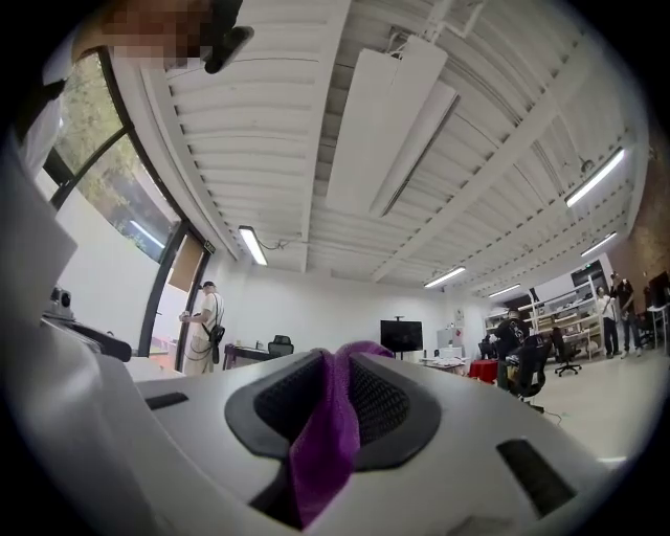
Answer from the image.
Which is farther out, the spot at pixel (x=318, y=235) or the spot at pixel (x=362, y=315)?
spot at pixel (x=362, y=315)
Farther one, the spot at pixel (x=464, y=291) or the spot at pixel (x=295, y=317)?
spot at pixel (x=464, y=291)
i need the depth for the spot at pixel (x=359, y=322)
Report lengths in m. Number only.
3.79
